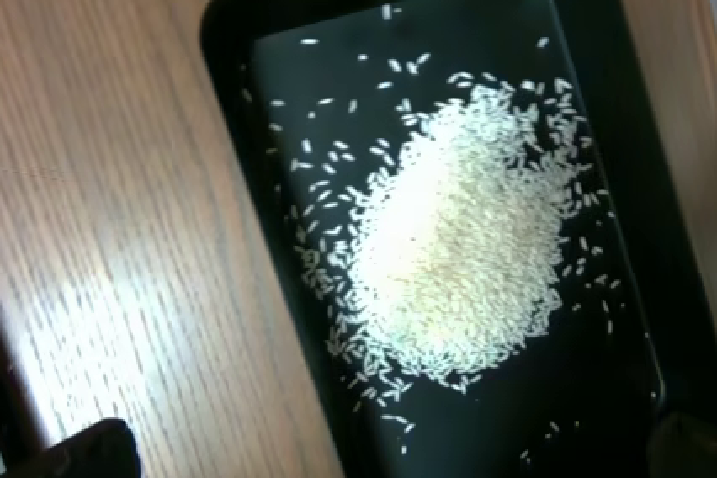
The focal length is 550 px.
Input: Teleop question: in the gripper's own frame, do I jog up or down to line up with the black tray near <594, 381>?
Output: down
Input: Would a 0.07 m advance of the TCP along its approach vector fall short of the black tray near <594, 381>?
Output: yes
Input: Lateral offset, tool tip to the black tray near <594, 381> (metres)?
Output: right: 0.109 m
